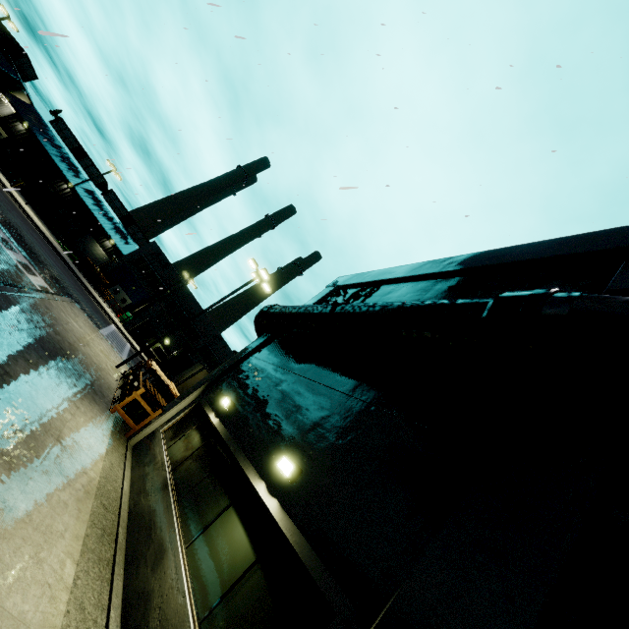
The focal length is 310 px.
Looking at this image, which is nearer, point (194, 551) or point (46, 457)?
point (194, 551)

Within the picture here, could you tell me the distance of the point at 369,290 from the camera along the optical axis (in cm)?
1226

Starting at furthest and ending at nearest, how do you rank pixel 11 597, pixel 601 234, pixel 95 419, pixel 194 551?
1. pixel 95 419
2. pixel 601 234
3. pixel 194 551
4. pixel 11 597

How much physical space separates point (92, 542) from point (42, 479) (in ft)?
4.68

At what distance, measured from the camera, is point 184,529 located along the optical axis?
5875mm

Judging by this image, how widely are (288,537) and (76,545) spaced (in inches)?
129

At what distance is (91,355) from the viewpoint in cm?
1399

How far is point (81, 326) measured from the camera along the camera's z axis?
16.1 metres

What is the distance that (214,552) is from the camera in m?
5.02

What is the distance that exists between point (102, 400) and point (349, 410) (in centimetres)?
932

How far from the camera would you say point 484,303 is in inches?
182

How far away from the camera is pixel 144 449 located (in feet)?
32.3

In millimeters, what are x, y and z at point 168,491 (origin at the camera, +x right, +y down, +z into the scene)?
(-3261, 3964, 7027)

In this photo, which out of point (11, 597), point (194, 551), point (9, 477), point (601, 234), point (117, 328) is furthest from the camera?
point (117, 328)

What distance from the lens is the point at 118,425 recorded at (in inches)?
439

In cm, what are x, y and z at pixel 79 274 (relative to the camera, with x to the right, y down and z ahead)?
(-2542, -430, 3397)

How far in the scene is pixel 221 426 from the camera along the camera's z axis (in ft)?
28.0

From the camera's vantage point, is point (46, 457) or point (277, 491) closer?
point (277, 491)

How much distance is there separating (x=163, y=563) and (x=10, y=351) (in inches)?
232

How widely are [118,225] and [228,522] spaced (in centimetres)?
5647

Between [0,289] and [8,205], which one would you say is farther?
[8,205]

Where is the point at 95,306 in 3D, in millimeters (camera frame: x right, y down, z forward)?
(-21348, -816, 30703)

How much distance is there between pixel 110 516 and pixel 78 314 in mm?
14872
